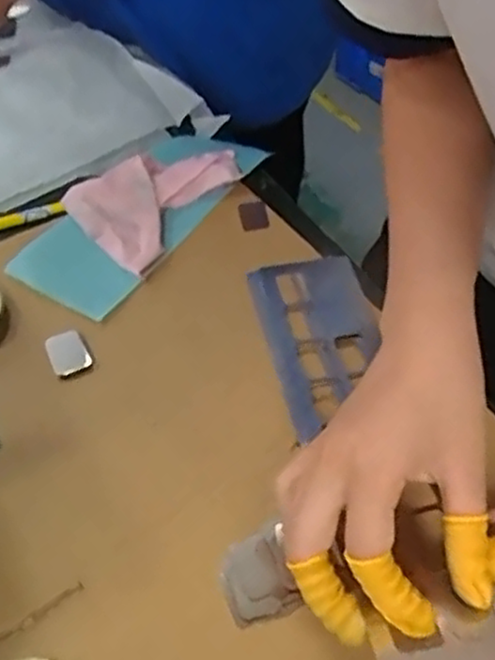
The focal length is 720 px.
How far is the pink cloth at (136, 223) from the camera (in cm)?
57.0
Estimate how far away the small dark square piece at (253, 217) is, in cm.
57.6
